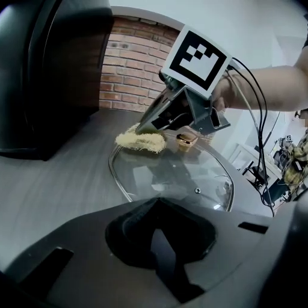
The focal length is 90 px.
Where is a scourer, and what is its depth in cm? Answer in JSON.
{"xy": [140, 141], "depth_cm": 16.6}
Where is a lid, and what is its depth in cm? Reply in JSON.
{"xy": [170, 179], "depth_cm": 17.1}
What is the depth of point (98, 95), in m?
0.342
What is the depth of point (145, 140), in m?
0.163
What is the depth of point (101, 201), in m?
0.106
